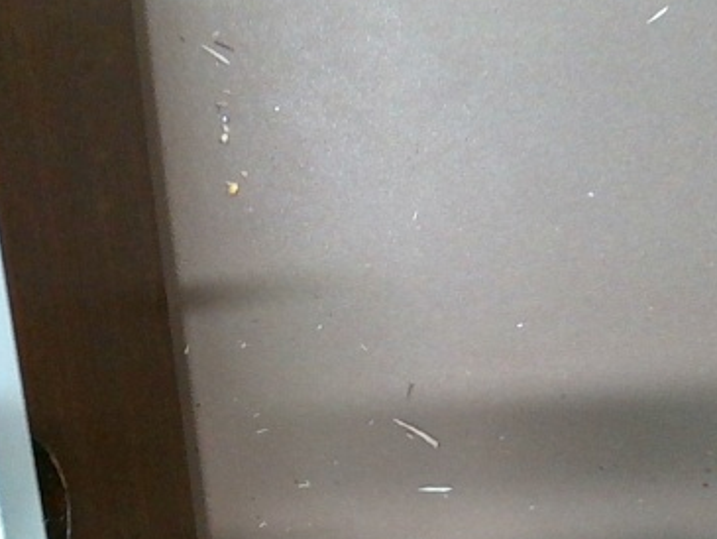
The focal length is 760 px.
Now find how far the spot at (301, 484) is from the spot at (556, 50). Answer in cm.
16 cm
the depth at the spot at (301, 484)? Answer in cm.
The spot at (301, 484) sits about 26 cm away.
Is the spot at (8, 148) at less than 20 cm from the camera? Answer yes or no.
yes
